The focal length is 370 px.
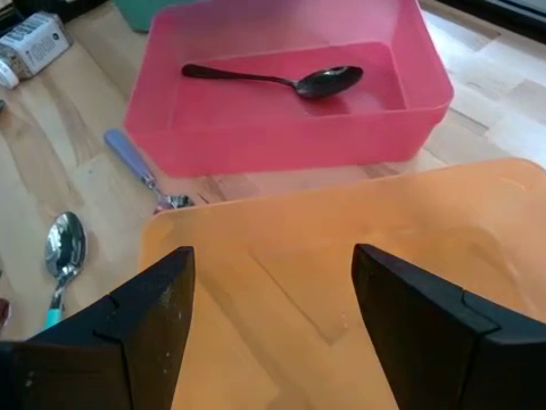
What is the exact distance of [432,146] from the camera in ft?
1.09

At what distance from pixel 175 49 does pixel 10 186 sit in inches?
8.96

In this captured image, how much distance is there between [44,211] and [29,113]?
159 millimetres

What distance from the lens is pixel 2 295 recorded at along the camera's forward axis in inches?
11.61

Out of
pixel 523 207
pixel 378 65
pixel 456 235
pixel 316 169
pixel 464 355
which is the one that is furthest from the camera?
pixel 378 65

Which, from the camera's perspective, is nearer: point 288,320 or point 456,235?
point 288,320

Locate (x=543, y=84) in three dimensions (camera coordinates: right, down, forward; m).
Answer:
(0.249, -0.111, 0.358)

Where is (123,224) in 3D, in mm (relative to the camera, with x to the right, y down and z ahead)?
(-133, 18, 321)

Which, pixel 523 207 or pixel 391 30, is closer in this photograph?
pixel 523 207

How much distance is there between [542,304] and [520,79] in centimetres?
22.4

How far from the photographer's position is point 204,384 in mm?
247

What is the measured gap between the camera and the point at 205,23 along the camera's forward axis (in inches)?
15.95

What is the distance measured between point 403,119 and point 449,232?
93 mm

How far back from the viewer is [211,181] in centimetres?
33.7

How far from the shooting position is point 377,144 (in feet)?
0.99

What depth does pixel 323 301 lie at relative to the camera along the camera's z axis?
27.0 centimetres

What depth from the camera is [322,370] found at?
9.67 inches
